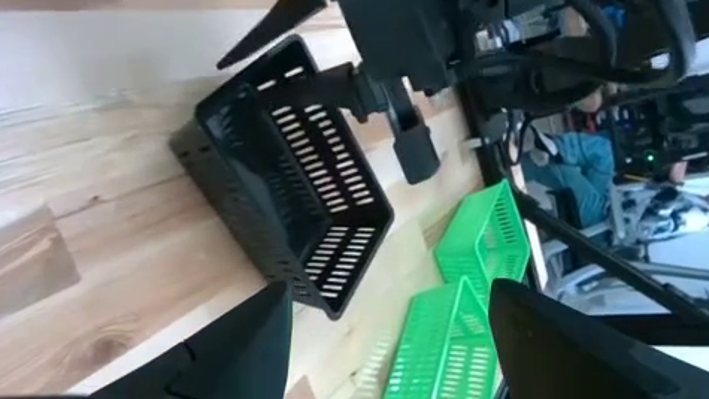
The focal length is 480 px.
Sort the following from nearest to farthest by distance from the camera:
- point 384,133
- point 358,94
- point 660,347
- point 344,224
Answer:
point 358,94
point 344,224
point 384,133
point 660,347

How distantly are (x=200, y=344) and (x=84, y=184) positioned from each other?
0.691 feet

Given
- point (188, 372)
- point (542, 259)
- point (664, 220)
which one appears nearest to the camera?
point (188, 372)

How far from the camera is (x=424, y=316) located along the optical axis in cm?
46.7

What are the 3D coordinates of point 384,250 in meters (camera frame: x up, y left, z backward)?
(-0.049, -0.028, -0.466)

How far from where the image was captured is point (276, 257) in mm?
308

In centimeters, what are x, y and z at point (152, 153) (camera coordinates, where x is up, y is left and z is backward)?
(2.7, 11.8, -28.2)

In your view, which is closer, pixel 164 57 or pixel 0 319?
pixel 0 319

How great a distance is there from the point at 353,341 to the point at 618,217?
2320 mm

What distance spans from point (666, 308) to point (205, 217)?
26.61 inches

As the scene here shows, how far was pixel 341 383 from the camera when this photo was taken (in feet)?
1.25

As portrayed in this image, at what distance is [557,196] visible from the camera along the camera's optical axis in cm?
262.5

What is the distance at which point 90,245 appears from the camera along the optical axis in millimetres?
243

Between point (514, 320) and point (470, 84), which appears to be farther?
point (470, 84)

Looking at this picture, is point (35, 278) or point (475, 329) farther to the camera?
point (475, 329)

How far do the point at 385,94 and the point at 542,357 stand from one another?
0.683ft

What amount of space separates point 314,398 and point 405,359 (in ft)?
0.38

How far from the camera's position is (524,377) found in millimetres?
88

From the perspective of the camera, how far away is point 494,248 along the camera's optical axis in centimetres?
65.4

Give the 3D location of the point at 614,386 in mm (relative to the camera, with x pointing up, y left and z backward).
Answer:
(-25, -34, -63)

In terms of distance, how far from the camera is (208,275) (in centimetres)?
29.9

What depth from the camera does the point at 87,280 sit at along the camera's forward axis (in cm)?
23.9

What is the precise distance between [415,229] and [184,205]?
288 millimetres
